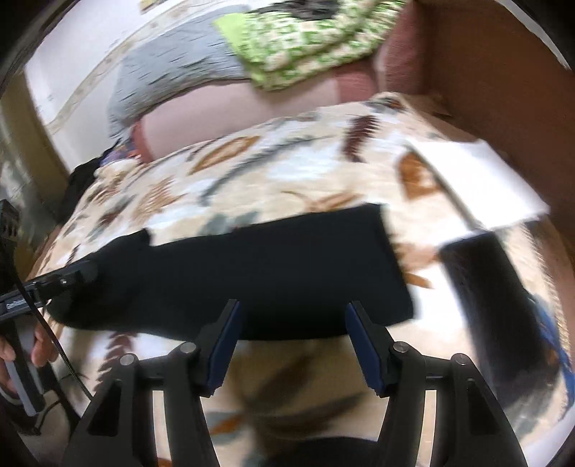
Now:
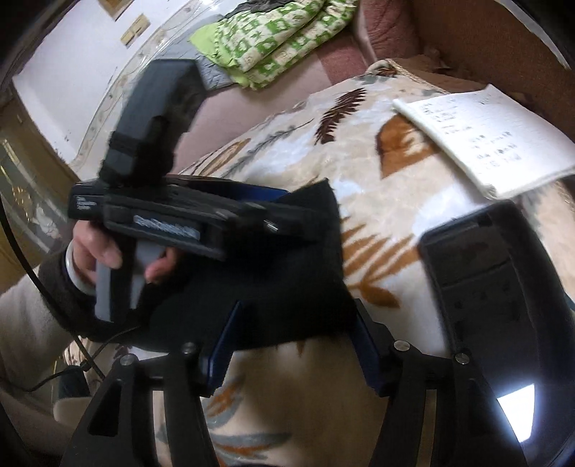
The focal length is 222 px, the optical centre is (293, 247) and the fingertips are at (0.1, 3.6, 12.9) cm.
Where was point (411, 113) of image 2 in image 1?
[423, 154]
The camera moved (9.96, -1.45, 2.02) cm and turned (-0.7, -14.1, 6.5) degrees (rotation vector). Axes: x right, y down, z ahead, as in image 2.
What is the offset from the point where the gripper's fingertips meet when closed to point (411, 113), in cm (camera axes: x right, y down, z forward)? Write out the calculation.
Same point in image 1: (423, 154)
Lens distortion: too large to triangulate
Estimated depth: about 17.8 cm
Right of the camera: about 12.5 cm
Down from the camera: about -14.2 cm
From the fingertips = (right, down, depth) - fingertips = (12.5, -14.2, 17.8) - (0.1, 3.6, 12.9) = (12.4, -17.8, 4.9) cm
Between the fingers? no
